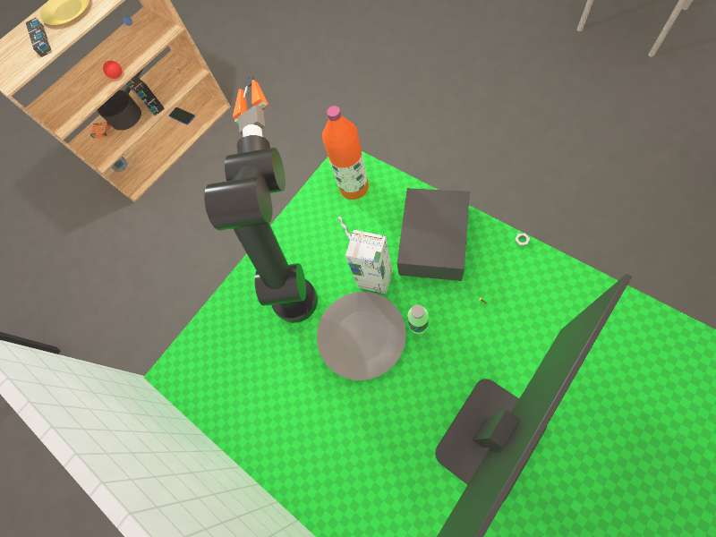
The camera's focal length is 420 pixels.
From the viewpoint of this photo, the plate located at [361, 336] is 107.4 centimeters away.
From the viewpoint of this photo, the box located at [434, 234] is 106.8 centimeters away.
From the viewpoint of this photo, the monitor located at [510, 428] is 69.6 centimeters away.
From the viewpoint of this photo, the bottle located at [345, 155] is 105.0 centimeters away.
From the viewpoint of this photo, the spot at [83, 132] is 215.5 centimeters away.
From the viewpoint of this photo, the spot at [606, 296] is 64.4 centimeters away.
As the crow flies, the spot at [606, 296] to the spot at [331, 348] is 63.3 centimeters.
